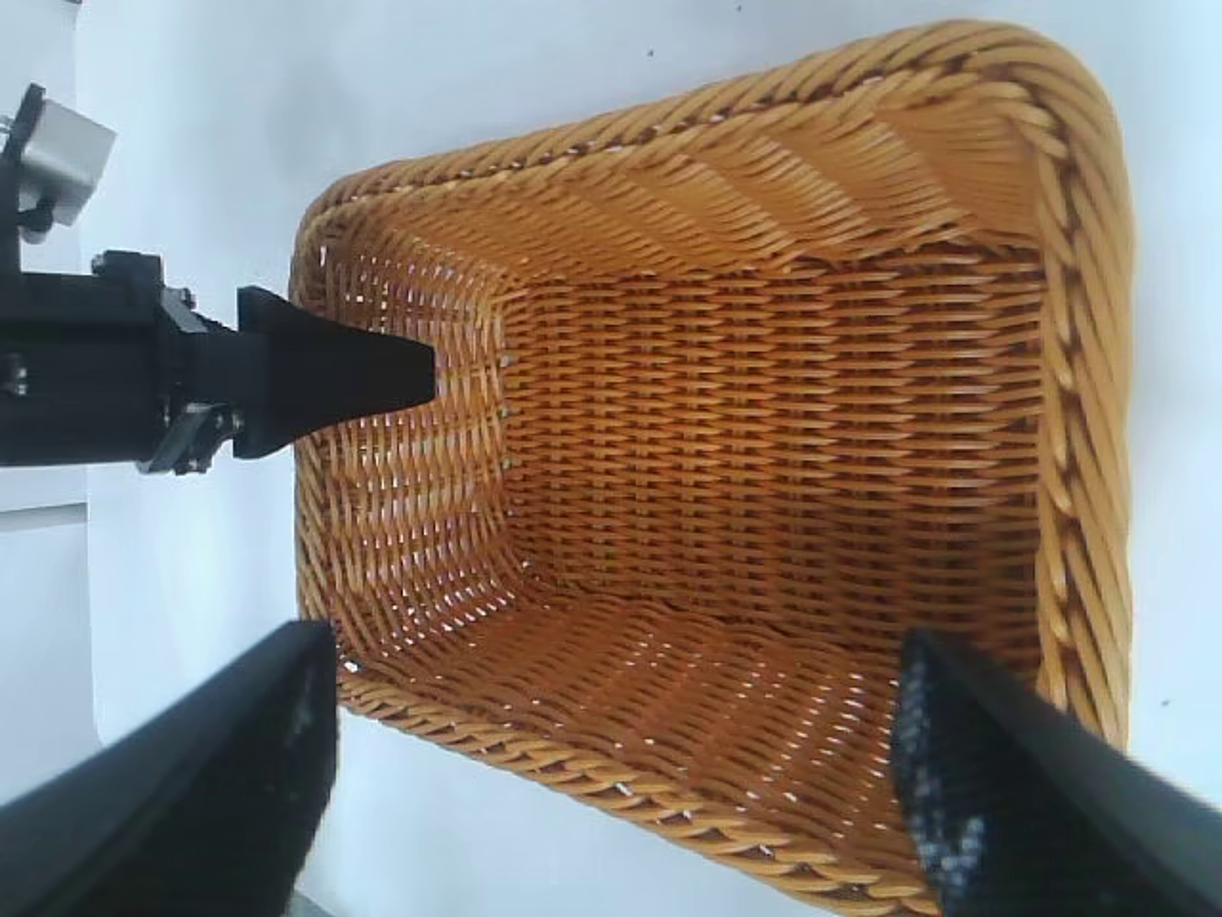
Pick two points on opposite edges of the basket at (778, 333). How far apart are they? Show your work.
Real span ≈ 18.5 cm
Opposite edges: (708, 88), (725, 861)
Span in the image = √((725 − 708)² + (861 − 88)²) = 773 px
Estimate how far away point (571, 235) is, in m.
0.327
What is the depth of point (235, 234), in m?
0.552
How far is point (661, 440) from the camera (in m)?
0.355
